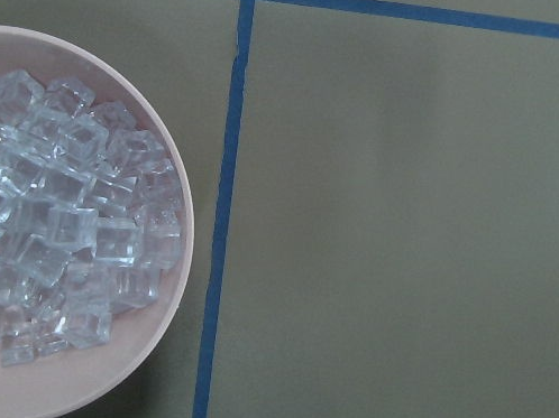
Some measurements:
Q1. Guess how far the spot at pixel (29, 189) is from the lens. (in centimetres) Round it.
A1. Roughly 30 cm.

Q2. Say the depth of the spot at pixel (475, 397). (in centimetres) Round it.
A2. Its depth is about 38 cm.

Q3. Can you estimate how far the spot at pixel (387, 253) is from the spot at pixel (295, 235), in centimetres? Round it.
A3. Straight line: 7 cm.

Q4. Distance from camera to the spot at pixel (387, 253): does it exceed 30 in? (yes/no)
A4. no

